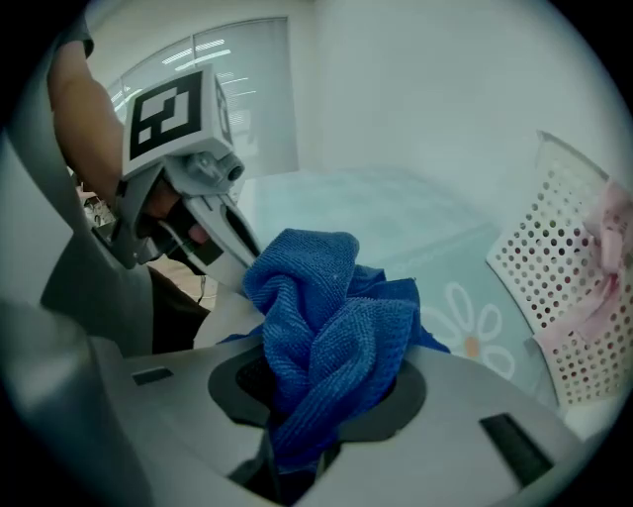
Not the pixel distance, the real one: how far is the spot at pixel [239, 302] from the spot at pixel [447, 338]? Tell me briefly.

The distance is about 222 mm.

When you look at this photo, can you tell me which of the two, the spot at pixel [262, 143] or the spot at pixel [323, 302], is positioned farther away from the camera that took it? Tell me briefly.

The spot at pixel [262, 143] is further away.

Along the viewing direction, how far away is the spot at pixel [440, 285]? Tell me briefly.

Its depth is about 153 mm.

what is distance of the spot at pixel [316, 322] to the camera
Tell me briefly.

Looks like 72 mm.

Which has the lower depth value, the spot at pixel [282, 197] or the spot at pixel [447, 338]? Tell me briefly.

The nearer one is the spot at pixel [447, 338].

